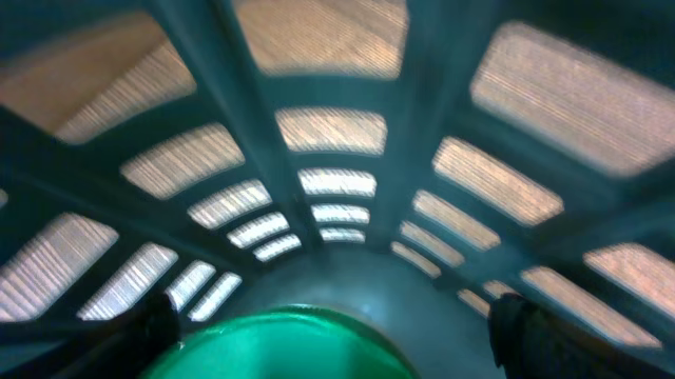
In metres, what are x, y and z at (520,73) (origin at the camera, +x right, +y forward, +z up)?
(0.115, 0.214, 0.074)

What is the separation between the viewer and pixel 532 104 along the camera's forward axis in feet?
0.679

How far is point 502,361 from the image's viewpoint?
0.303ft

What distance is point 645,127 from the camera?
0.198m

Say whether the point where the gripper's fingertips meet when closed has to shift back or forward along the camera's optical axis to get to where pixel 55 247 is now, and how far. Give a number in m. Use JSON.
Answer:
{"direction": "forward", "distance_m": 0.095}

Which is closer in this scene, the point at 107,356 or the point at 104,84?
the point at 107,356

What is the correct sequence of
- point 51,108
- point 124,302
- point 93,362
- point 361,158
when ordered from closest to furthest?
1. point 93,362
2. point 361,158
3. point 124,302
4. point 51,108

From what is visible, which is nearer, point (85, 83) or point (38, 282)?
point (38, 282)

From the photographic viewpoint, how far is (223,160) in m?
0.204

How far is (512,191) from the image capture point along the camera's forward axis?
0.191 metres

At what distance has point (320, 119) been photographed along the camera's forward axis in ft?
0.690

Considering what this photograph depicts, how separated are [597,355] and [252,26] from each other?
0.824ft

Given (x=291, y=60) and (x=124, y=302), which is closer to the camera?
(x=124, y=302)

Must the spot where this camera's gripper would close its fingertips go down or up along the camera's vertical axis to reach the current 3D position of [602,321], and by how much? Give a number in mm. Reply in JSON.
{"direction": "down", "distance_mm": 31}

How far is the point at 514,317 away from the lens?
87 mm

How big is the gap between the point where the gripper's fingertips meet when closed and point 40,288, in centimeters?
18.5

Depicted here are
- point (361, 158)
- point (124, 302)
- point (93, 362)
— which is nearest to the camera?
point (93, 362)

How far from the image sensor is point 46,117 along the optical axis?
21.5cm

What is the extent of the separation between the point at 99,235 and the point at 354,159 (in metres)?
0.176

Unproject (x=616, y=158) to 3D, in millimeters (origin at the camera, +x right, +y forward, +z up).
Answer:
(159, 194, 18)

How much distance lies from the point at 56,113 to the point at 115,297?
12.9cm

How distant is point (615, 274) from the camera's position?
175 millimetres

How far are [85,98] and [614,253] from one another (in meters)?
0.328

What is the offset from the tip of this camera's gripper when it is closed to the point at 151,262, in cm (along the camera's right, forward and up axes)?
(-10.0, 8.9, -0.6)

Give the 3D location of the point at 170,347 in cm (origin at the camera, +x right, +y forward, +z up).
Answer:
(-4.5, 9.1, -4.2)

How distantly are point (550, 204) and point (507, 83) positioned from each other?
0.080m

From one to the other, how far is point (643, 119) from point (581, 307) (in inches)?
4.77
